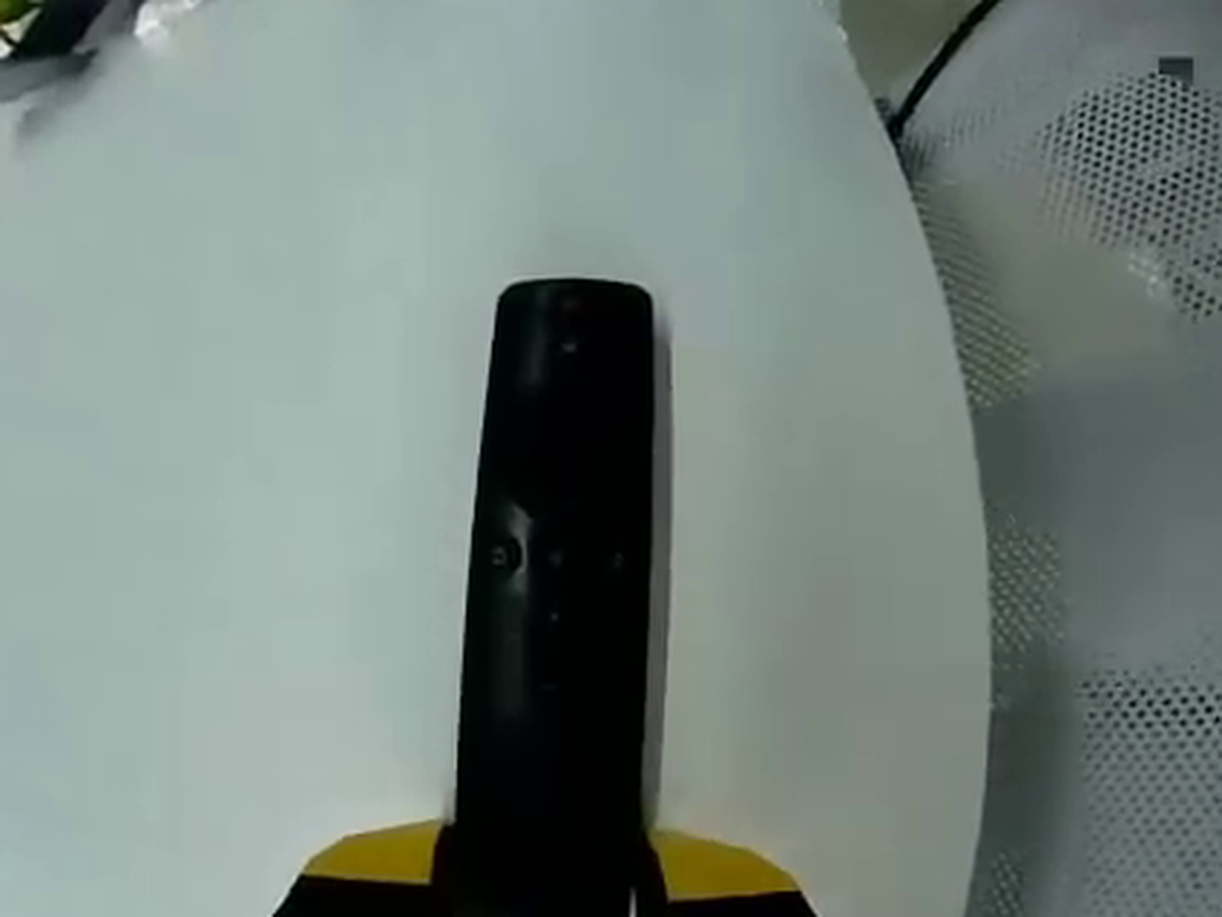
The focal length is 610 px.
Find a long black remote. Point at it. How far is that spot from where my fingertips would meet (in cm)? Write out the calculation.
Where the fingertips would meet: pixel (547, 759), depth ~ 12.4 cm
Long black remote: pixel (547, 837), depth ~ 11.0 cm
Forward = object depth - fingertip depth = 11.0 - 12.4 = -1.4 cm
Right of the fingertips ~ 0.0 cm
Down from the fingertips ~ 1.2 cm
Total distance = sqrt(forward**2 + right**2 + down**2) = sqrt((-1.4)**2 + 0.0**2 + 1.2**2) = 1.8 cm
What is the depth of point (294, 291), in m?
0.16
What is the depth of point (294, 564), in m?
0.14
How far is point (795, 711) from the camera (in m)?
0.13
